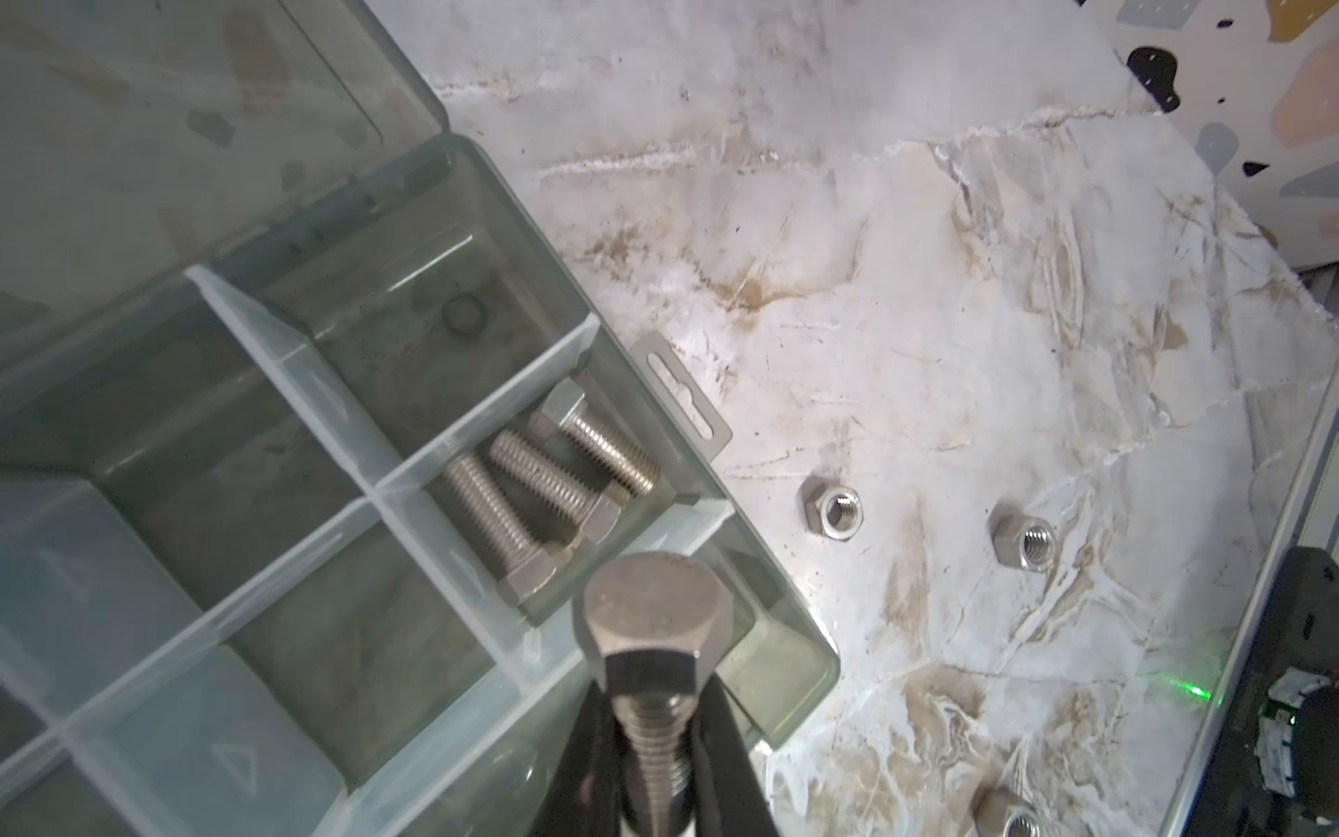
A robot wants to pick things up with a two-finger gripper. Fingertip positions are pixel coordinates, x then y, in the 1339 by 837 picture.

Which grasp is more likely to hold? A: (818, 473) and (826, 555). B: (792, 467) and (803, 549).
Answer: A

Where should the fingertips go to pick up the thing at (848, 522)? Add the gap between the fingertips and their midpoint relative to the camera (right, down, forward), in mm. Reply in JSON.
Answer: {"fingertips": [[827, 565], [833, 462]], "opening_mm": 42, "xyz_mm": [74, 30, 207]}

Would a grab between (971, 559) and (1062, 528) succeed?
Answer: Yes

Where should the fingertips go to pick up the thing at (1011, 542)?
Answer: [[1016, 594], [1020, 492]]

